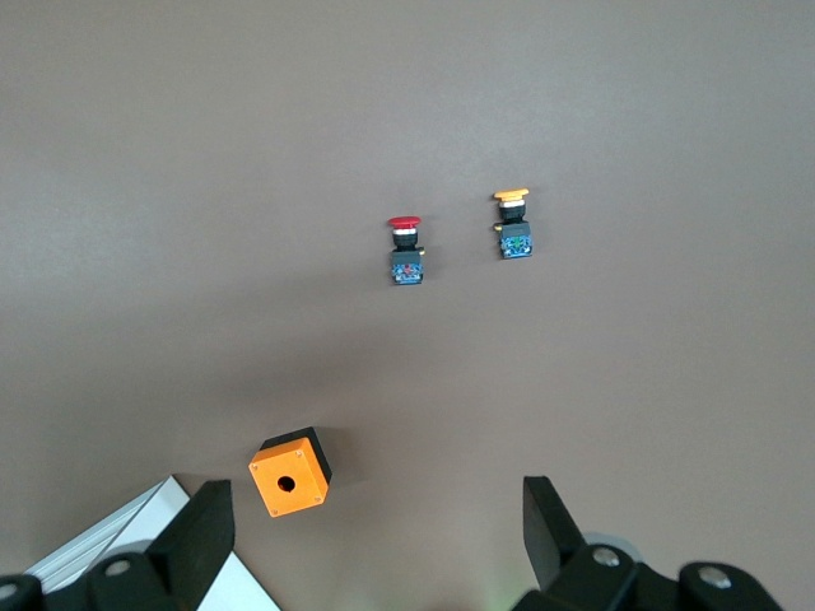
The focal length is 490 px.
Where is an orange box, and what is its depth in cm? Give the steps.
Position in the image: (289, 470)
Endpoints: (276, 437), (305, 508)
Size in the image = √((305 - 276)² + (508 - 437)²) = 77 px
True size ≈ 9.7 cm
Distance from the camera = focal length × true size / size in the image = 490 × 9.7 / 77 = 61.7 cm
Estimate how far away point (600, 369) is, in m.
0.625
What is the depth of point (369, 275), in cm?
60.7
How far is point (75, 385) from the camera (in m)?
0.648
